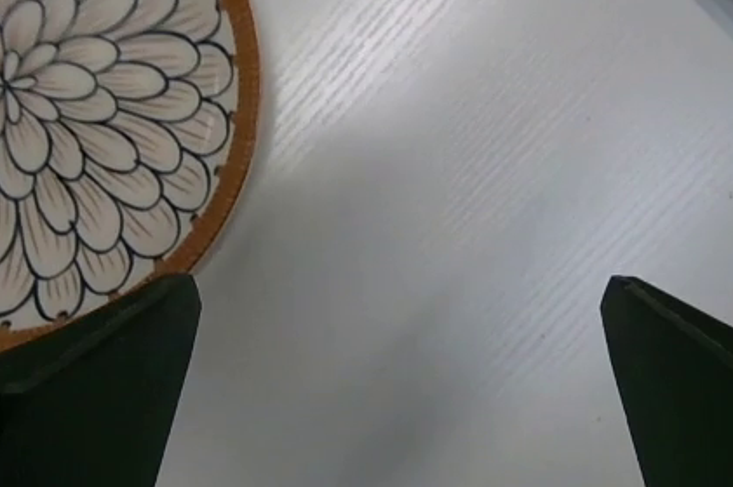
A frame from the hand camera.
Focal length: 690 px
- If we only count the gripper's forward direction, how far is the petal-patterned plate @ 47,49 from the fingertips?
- 14.1 centimetres
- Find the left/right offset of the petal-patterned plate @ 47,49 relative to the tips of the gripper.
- left: 13.8 centimetres
